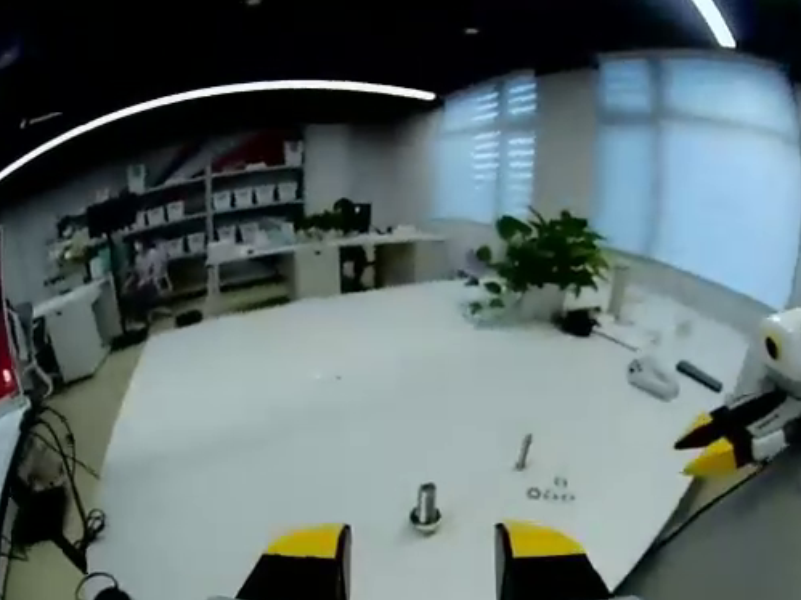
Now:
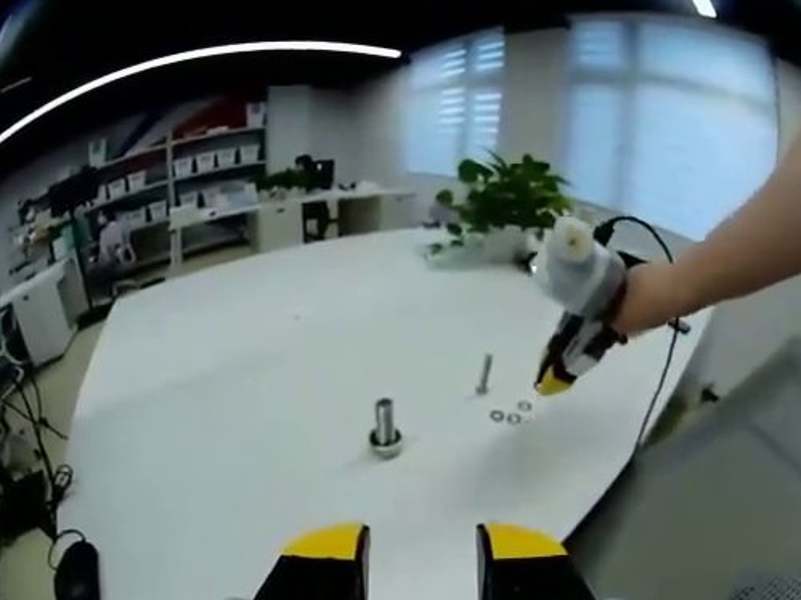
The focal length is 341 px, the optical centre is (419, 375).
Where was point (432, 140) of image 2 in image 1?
[468, 185]
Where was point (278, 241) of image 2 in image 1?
[315, 284]
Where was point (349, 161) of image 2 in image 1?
[385, 204]
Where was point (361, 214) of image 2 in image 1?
[398, 258]
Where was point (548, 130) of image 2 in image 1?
[581, 175]
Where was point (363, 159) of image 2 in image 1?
[400, 203]
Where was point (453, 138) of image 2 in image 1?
[488, 184]
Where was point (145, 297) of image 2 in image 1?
[178, 339]
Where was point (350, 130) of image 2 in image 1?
[387, 173]
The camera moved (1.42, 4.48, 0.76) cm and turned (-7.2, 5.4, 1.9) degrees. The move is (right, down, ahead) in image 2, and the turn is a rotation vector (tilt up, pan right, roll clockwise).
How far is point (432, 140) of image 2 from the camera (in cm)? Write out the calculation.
In image 1: (468, 185)
Lens distortion: too large to triangulate
Estimated depth ≈ 318.5 cm
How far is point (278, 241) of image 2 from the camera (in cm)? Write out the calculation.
In image 1: (315, 284)
Lens distortion: too large to triangulate
Estimated depth ≈ 276.0 cm
